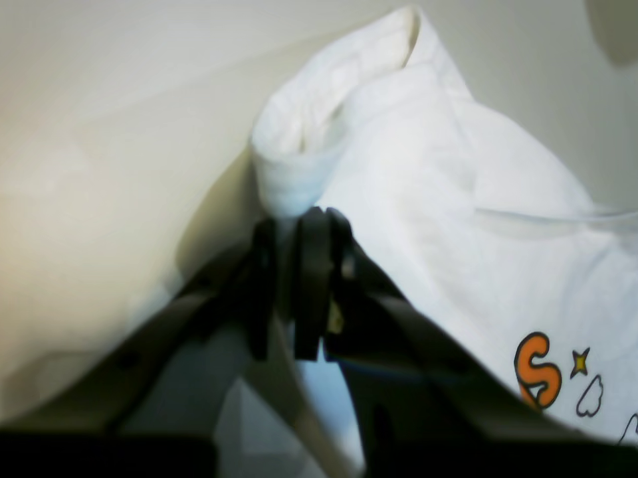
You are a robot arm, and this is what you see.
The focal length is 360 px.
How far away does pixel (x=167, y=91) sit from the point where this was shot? 158 millimetres
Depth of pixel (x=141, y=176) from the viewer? 155 millimetres
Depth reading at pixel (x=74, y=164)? 145 millimetres
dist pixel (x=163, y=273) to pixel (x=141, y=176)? 44 millimetres
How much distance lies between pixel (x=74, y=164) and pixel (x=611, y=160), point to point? 358 millimetres
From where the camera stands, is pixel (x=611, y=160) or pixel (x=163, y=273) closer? Pixel (x=163, y=273)
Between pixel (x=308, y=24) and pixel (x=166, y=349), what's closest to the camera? Pixel (x=166, y=349)
